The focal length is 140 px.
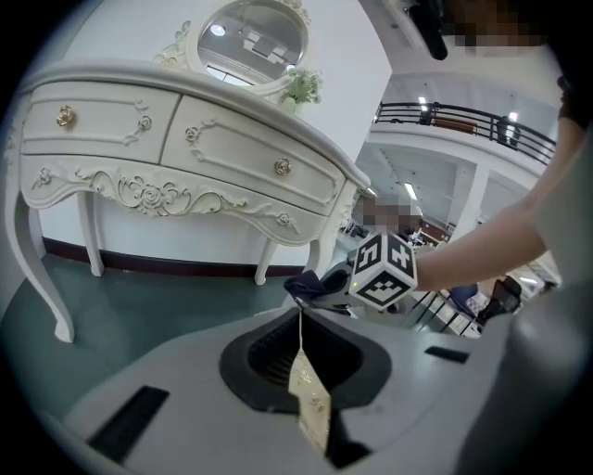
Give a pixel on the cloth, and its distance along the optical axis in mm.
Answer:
(306, 285), 277 mm

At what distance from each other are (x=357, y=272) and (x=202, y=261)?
0.81m

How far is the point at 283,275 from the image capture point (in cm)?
108.0

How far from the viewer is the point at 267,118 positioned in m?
0.19

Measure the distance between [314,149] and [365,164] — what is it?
5276mm

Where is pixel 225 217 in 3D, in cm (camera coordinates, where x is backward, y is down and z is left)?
(-67.2, -10.6, 37.1)

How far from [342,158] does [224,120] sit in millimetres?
247

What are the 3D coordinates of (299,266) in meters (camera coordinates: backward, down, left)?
(-1.140, 0.238, -0.021)

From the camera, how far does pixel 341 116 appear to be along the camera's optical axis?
0.67m

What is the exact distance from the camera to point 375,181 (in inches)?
182.21

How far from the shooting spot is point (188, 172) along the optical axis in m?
0.19

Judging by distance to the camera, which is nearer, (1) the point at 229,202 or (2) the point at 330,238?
(1) the point at 229,202

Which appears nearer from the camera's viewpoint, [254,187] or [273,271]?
[254,187]

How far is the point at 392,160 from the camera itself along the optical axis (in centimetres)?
332.0

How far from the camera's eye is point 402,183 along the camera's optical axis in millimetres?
3925

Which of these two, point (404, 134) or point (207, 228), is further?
point (404, 134)

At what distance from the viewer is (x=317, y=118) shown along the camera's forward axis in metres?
0.61

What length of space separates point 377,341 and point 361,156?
16.488 ft
